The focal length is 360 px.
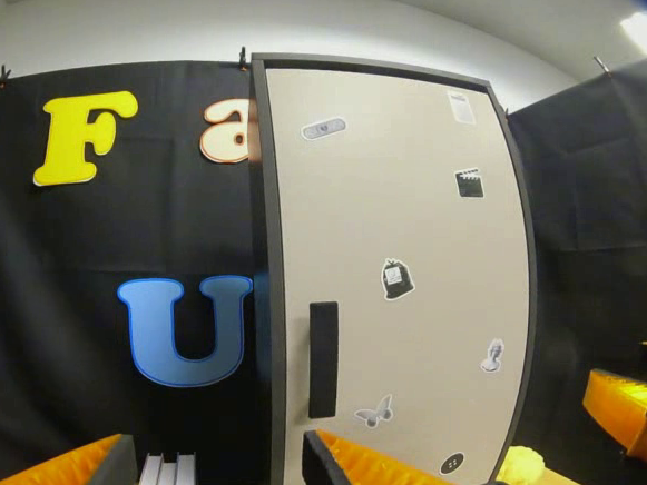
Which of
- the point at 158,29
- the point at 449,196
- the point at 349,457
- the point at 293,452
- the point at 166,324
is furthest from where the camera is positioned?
the point at 158,29

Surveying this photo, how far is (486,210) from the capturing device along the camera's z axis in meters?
0.438

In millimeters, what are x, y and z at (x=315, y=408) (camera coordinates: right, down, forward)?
(2, 196, 339)

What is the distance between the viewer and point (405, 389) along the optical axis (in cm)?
39.0

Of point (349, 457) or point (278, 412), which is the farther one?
point (278, 412)

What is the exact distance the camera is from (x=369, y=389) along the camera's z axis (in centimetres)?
38.0

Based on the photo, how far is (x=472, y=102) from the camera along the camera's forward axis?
45.9 centimetres

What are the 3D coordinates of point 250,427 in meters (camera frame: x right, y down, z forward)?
(-0.150, 0.507, 0.740)

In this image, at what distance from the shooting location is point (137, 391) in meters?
0.672

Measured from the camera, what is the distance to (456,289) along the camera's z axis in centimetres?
41.6

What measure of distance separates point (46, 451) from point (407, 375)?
0.898m

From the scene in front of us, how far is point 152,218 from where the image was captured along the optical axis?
768 millimetres

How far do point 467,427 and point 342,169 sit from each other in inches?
16.50

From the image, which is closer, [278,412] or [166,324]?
[278,412]

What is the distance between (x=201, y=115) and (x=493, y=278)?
0.833m

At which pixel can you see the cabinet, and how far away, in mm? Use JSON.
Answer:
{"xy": [399, 309], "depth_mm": 398}

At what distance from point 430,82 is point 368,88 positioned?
103 mm

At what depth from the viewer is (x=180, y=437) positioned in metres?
0.683
